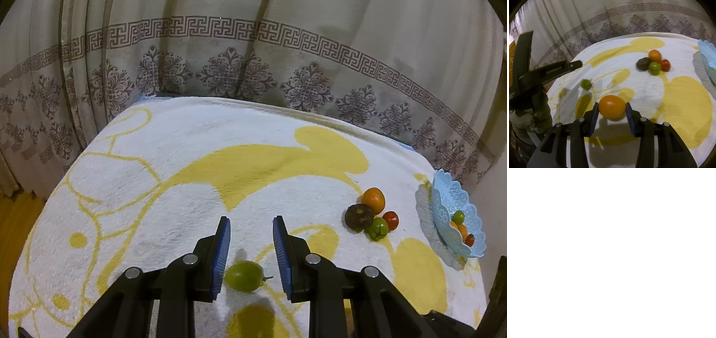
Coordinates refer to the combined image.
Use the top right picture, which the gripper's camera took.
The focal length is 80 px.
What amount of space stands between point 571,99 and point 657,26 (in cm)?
52.8

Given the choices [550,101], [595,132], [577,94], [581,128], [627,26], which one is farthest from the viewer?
[627,26]

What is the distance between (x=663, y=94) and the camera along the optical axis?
0.132 metres

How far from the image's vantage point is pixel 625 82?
0.186 meters

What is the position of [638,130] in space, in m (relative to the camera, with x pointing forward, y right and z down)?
(0.064, 0.025, 0.044)

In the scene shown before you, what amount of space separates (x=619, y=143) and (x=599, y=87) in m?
0.140

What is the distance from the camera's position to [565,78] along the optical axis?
310 mm

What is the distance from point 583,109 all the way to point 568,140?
8.9cm

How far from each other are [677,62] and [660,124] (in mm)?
189

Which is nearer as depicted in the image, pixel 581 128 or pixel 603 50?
pixel 581 128

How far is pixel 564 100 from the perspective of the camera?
0.221m

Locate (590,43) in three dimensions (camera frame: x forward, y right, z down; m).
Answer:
(0.532, -0.160, -0.318)

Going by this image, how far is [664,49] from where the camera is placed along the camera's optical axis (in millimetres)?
207

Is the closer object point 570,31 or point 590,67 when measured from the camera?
point 590,67

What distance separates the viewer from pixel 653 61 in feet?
0.575

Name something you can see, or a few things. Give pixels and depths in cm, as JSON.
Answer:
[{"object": "large orange fruit", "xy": [612, 106], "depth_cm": 10.7}]

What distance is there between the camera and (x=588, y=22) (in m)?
0.381

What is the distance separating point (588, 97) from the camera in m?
0.195
